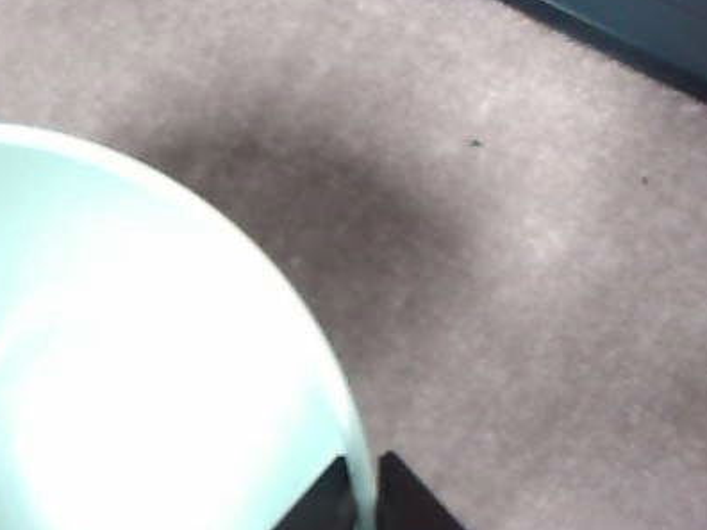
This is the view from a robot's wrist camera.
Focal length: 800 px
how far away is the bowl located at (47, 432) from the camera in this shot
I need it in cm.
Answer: ~16.7 cm.
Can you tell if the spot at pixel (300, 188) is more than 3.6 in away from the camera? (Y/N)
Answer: Y.
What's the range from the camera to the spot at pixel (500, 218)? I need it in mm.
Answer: ~164 mm.
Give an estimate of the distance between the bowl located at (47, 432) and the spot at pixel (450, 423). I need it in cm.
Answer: ~8.3 cm.
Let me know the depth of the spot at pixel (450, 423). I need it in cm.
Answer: ~16.2 cm.
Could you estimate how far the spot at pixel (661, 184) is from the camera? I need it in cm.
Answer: ~16.0 cm.
